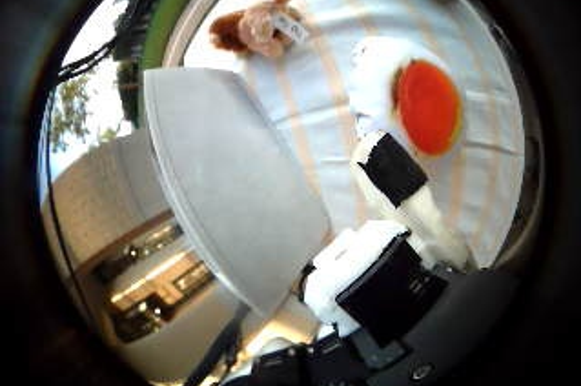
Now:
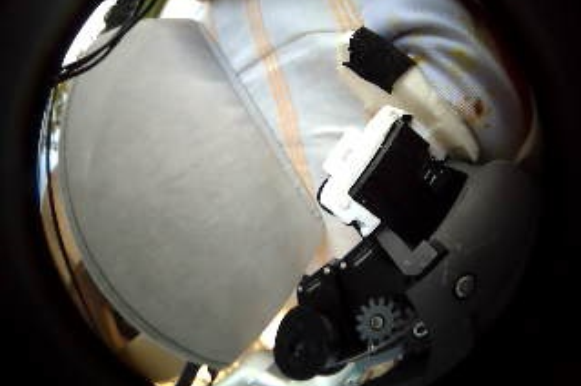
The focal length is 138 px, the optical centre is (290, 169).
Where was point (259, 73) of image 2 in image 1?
[289, 126]
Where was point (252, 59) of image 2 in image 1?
[284, 115]
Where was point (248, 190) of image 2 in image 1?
[286, 195]
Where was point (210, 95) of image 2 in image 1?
[261, 139]
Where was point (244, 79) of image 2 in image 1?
[279, 127]
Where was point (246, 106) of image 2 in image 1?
[280, 145]
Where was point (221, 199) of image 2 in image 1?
[274, 198]
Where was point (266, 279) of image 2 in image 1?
[296, 248]
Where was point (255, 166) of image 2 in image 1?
[289, 182]
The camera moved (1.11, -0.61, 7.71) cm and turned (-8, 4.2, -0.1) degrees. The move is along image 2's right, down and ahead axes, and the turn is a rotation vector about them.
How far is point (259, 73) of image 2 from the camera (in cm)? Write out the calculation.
Same point in image 1: (289, 126)
Lens distortion: too large to triangulate
Estimated depth ≈ 9.7 cm
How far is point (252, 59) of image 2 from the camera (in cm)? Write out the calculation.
Same point in image 1: (284, 115)
Lens distortion: too large to triangulate
Estimated depth ≈ 9.3 cm
